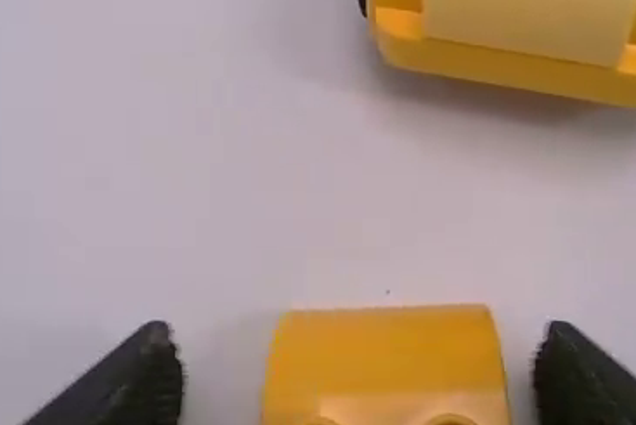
Prompt: how far to the yellow block near x=387, y=424 from the fingertips
a. 1.4 cm
b. 2.4 cm
Response: a. 1.4 cm

